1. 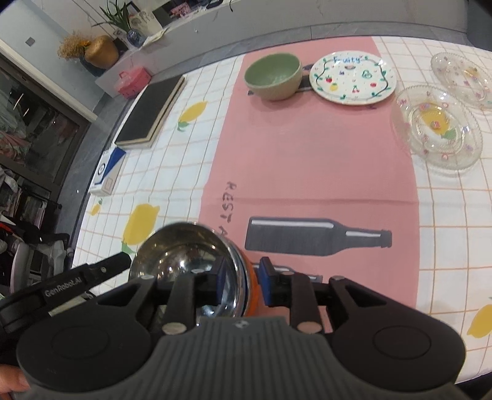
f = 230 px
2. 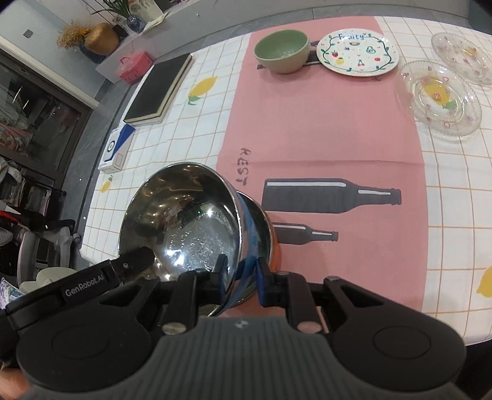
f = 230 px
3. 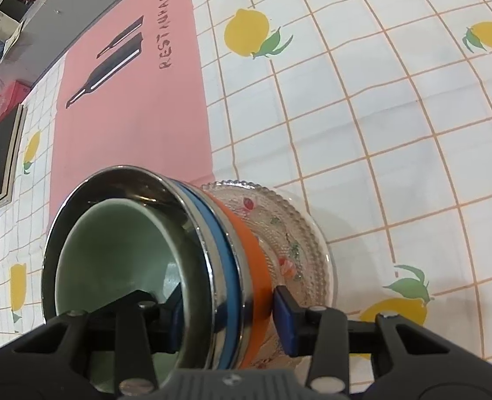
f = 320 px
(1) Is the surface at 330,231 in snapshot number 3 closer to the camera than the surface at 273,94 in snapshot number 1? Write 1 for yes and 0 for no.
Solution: 1
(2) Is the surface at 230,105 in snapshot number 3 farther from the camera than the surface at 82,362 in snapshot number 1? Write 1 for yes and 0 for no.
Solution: 1
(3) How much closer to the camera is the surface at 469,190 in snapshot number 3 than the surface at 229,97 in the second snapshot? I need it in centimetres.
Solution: 21.8 centimetres
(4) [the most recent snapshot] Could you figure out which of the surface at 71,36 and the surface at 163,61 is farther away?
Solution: the surface at 71,36
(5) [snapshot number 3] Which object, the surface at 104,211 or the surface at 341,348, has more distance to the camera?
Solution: the surface at 104,211
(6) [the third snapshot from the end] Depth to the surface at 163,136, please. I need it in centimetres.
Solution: 45.5 centimetres
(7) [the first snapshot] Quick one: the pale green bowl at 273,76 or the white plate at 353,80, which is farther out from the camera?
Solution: the pale green bowl
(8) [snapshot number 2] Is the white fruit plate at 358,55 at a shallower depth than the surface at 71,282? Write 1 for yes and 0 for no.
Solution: 0
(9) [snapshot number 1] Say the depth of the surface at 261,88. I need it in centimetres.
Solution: 30.4 centimetres
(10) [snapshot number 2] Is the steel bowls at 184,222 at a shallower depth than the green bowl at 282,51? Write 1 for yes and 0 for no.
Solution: 1
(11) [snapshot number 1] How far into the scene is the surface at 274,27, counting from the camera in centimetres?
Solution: 110.7 centimetres
